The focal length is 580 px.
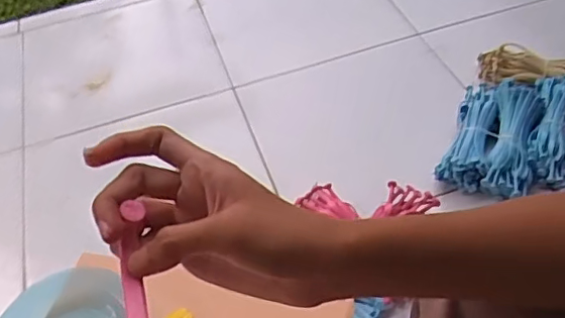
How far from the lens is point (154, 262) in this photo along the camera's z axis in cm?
28.1

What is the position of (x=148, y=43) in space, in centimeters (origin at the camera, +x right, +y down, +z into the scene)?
(-30.0, -25.9, 132.3)

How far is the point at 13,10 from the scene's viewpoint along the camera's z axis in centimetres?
184.3

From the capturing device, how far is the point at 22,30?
4.266 feet

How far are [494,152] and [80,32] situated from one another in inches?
36.11

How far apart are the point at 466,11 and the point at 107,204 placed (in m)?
1.51

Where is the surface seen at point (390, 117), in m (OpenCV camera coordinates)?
(0.219, -0.084, 1.161)

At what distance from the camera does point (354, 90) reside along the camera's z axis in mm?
1132

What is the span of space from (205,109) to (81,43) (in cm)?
38.5

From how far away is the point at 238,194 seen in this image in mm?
286

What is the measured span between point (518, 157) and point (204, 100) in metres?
0.58

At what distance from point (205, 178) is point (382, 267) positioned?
10.1 centimetres

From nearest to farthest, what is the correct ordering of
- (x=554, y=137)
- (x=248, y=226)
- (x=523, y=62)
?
1. (x=248, y=226)
2. (x=554, y=137)
3. (x=523, y=62)

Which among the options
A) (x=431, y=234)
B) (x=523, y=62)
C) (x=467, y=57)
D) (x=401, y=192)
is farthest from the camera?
(x=467, y=57)

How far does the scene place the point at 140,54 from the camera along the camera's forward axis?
134.0cm

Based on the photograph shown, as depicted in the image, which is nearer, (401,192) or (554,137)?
(401,192)

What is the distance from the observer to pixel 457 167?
826 mm

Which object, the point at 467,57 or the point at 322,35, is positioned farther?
the point at 322,35

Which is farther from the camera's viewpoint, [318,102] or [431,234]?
[318,102]

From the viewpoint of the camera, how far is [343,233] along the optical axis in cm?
29.1

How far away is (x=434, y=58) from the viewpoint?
3.520 feet

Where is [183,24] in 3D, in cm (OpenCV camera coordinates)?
(-21.9, -29.6, 129.4)

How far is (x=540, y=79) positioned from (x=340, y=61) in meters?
0.36
